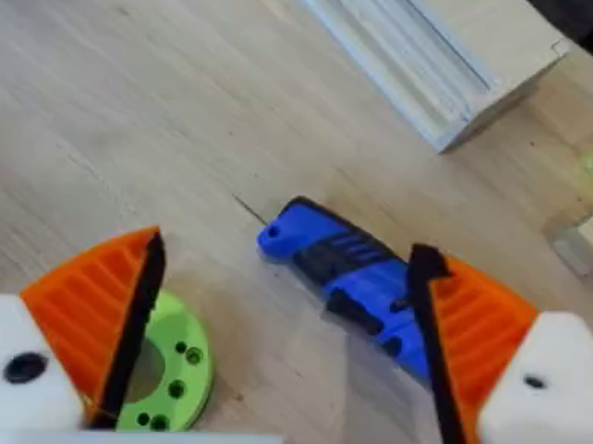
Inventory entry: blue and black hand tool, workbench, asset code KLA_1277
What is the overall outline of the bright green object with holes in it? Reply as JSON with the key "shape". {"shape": "round"}
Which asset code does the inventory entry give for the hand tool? KLA_1277
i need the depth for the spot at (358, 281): 12.4 inches
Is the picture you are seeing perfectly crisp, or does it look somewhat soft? It looks somewhat soft and blurry rather than perfectly crisp.
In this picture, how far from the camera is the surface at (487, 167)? 16.3 inches
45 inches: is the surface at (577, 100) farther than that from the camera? no
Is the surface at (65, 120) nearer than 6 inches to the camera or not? no
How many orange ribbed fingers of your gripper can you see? You can see two orange ribbed fingers.
